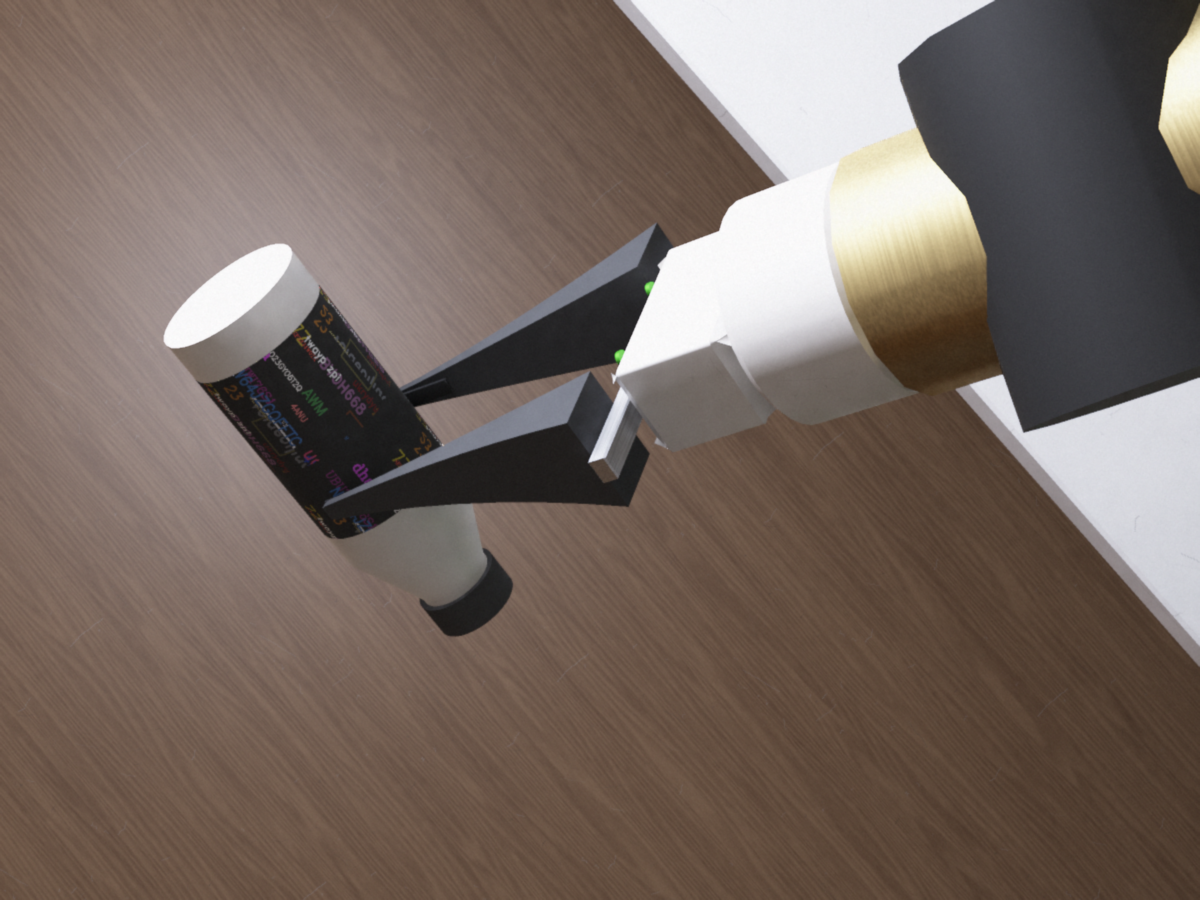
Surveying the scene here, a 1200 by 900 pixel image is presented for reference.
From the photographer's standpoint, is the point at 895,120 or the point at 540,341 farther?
the point at 895,120

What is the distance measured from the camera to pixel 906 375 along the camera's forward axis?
59.5 centimetres

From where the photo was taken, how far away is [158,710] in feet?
5.310

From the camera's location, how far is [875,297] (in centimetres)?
58.1

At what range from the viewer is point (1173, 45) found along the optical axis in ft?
1.753

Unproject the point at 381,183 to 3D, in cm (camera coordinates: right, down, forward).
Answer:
(-16.6, -20.3, 166.5)

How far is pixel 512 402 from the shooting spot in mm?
1651

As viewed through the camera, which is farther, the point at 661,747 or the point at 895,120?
the point at 661,747

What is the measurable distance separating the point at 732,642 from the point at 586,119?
0.413 m

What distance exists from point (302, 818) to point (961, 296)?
113.3 cm

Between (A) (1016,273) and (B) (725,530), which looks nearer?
(A) (1016,273)

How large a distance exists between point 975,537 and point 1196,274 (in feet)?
3.737

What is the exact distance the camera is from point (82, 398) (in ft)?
5.380

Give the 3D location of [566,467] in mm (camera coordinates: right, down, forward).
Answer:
(-10, 5, 636)

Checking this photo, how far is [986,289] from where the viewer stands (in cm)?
56.7

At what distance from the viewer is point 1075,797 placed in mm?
1637

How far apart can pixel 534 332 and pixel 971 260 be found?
181mm
